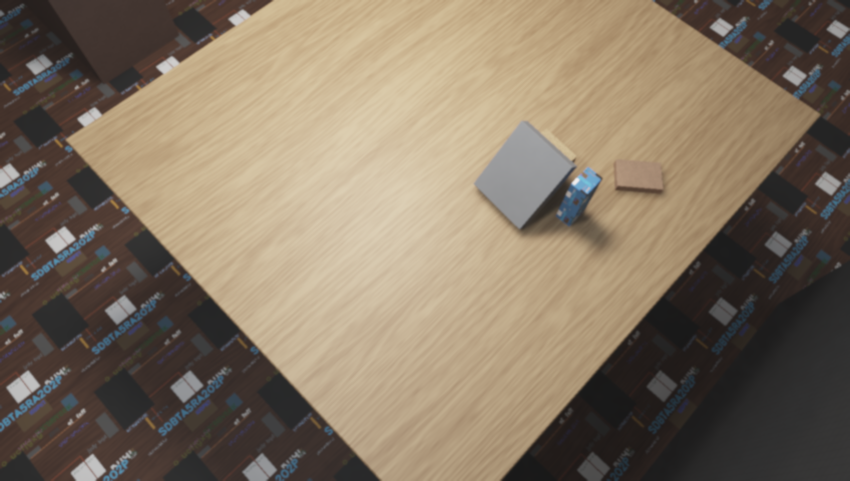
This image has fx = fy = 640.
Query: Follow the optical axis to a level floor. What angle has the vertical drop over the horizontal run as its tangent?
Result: Roughly 65 deg.
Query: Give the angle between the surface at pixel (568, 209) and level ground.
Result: Roughly 90 deg.
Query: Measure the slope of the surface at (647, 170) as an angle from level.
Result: Roughly 0 deg.
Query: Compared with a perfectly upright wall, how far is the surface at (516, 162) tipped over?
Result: Roughly 42 deg.
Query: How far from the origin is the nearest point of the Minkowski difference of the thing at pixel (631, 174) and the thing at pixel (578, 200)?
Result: Roughly 78 mm.
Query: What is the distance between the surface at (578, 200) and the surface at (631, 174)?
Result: Roughly 184 mm.
